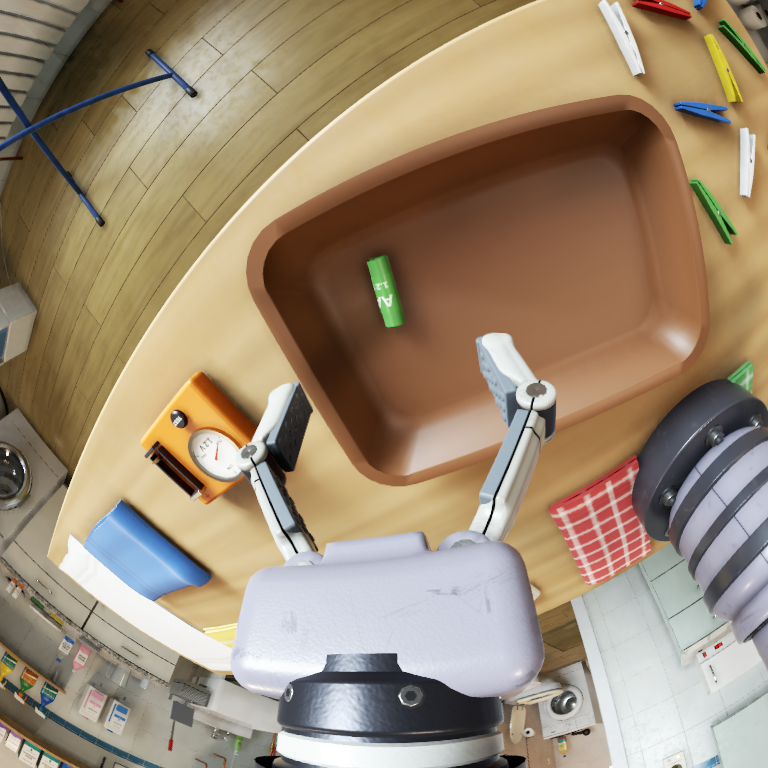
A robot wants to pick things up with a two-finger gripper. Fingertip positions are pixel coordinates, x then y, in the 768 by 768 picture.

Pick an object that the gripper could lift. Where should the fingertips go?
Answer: [[695, 93], [705, 130]]

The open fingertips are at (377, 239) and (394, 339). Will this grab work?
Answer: Yes

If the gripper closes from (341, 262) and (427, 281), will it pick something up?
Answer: Yes

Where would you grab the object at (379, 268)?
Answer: [[360, 296], [413, 284]]

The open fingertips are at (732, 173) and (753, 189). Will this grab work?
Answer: Yes

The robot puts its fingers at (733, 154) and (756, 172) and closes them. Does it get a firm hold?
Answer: Yes

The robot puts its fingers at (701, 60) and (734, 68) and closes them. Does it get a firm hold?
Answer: Yes

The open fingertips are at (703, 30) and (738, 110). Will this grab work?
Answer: Yes

